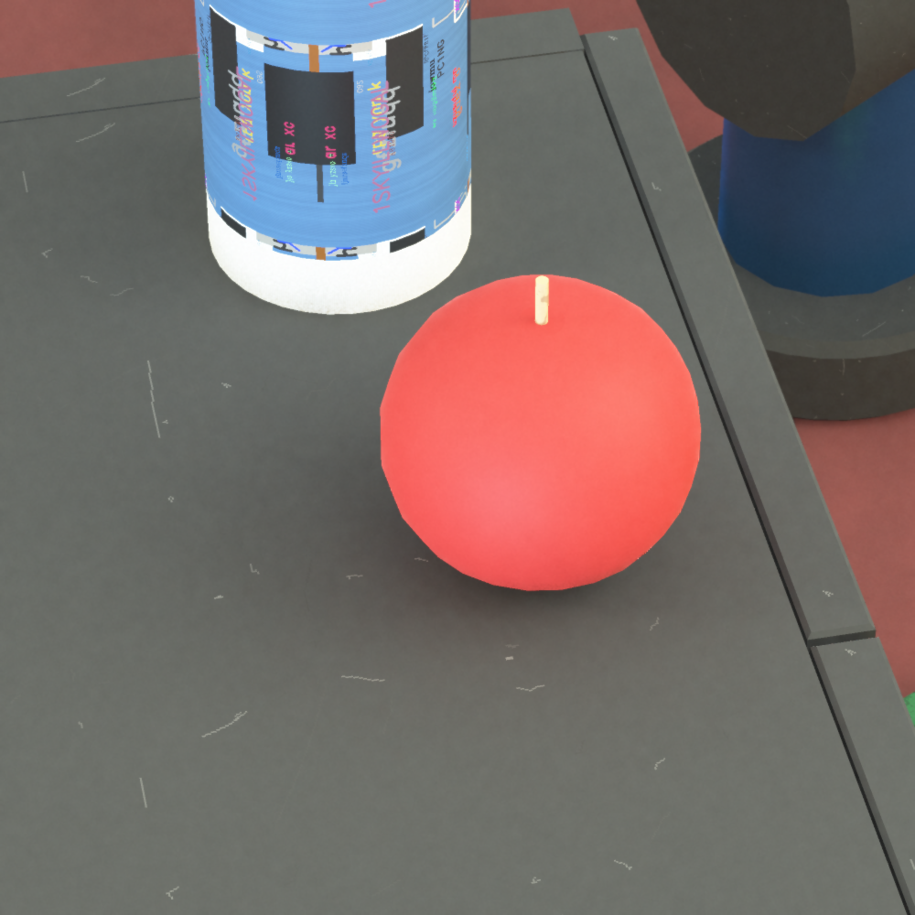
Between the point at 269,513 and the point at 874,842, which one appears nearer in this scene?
the point at 874,842

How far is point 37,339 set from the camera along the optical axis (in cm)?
83.3

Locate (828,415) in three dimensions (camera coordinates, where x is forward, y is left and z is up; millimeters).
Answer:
(1295, -123, 14)

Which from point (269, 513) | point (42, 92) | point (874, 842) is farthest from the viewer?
point (42, 92)

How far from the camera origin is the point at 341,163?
81.0 centimetres

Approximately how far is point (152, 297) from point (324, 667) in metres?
0.12

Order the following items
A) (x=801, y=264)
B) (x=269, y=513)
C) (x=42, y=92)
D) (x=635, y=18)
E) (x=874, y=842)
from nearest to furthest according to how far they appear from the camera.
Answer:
1. (x=874, y=842)
2. (x=269, y=513)
3. (x=42, y=92)
4. (x=801, y=264)
5. (x=635, y=18)

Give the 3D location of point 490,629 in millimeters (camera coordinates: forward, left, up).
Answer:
(768, -7, -34)

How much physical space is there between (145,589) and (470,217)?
13.4 cm

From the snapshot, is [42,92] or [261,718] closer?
[261,718]

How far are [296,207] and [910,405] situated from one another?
0.52m

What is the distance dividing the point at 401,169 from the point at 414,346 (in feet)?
0.23

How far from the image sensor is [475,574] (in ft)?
2.49

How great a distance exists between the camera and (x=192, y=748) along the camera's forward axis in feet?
2.44

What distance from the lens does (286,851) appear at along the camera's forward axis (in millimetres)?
726

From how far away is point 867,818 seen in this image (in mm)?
731

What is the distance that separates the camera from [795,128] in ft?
4.01

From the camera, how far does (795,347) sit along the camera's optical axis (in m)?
1.28

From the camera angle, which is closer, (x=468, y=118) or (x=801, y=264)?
(x=468, y=118)

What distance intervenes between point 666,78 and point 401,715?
2.361ft

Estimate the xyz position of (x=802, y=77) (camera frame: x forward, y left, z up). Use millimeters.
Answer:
(1208, -107, 118)

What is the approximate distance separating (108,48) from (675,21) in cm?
29.2

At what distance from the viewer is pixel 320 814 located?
2.403ft
